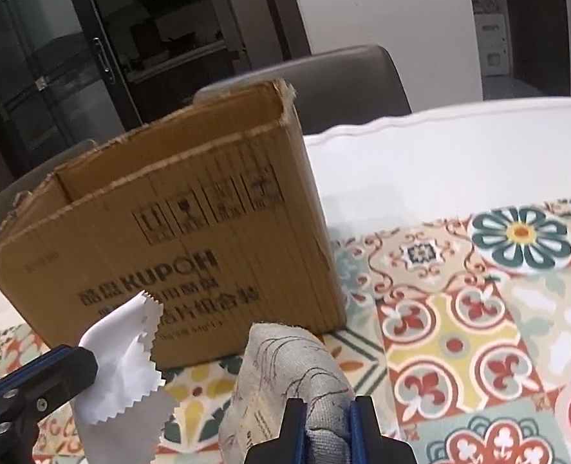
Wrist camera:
Find the depth of pixel (460, 161). Give it in meters.
Answer:
0.422m
Find the depth of pixel (536, 129). Give it in meters.
Answer:
0.453m
Find the depth of pixel (385, 322). Give it in meters.
Answer:
0.264m
Find the depth of pixel (204, 253). Give it in meters.
Answer:
0.226m
Find the depth of pixel (494, 64). Give it in meters.
Answer:
2.966m
